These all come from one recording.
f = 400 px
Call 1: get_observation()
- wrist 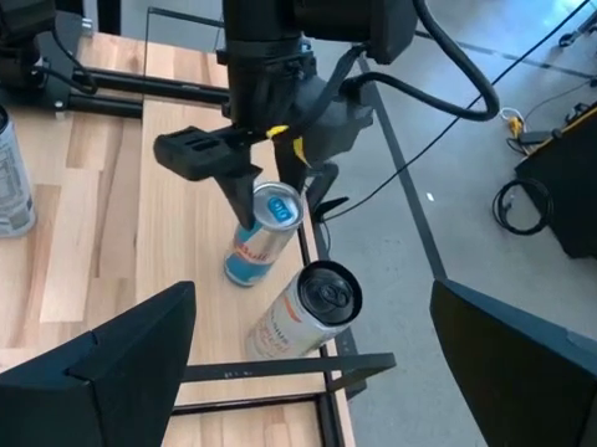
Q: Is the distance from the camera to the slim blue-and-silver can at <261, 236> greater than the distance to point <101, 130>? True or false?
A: false
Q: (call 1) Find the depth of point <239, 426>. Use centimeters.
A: 42.2
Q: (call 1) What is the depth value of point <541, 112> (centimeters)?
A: 294.6
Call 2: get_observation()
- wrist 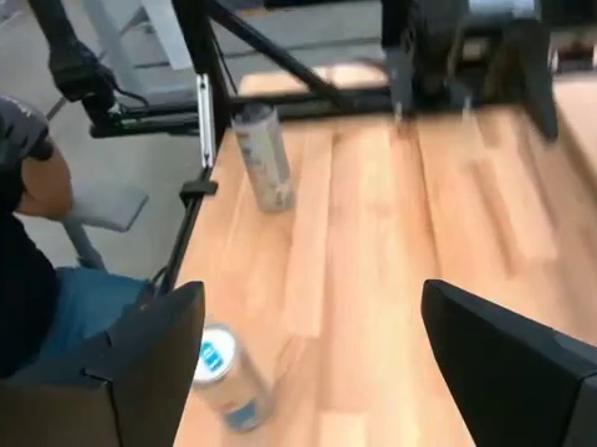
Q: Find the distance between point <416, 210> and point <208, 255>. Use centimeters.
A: 28.9
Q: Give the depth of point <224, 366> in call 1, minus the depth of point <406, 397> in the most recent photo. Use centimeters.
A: -12.3
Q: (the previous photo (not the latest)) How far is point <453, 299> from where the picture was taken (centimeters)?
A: 9.7
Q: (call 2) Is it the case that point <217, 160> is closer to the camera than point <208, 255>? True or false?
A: false
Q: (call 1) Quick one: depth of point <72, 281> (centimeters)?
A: 43.8
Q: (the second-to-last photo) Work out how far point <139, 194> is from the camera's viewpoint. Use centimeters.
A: 47.5
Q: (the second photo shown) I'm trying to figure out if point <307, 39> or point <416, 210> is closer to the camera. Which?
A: point <416, 210>
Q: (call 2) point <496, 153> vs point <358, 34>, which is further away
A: point <358, 34>
